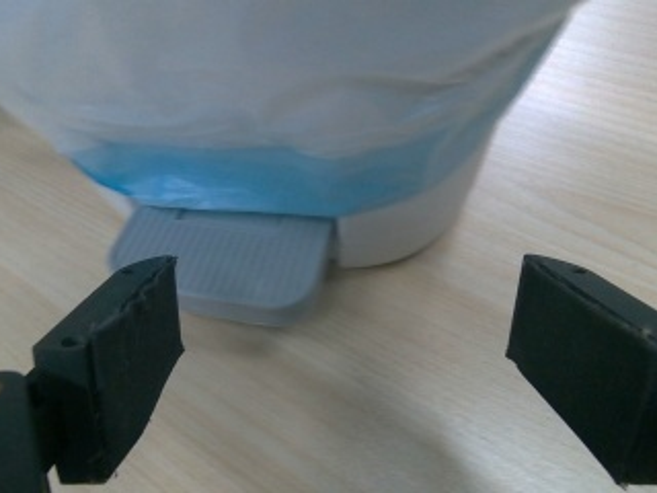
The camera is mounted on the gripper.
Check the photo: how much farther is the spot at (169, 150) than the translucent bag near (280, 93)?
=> 2.4 centimetres
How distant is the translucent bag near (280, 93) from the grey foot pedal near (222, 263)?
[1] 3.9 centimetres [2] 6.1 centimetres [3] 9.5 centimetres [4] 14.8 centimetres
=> [2] 6.1 centimetres
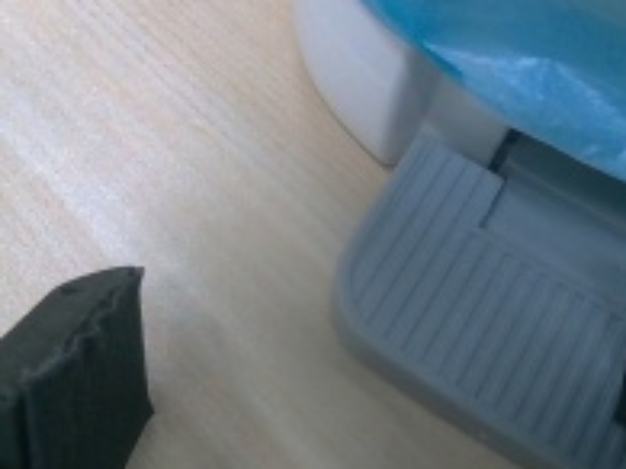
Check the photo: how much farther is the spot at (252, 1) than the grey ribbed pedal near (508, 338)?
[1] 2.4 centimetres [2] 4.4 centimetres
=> [2] 4.4 centimetres
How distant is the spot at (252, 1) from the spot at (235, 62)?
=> 1.9 centimetres
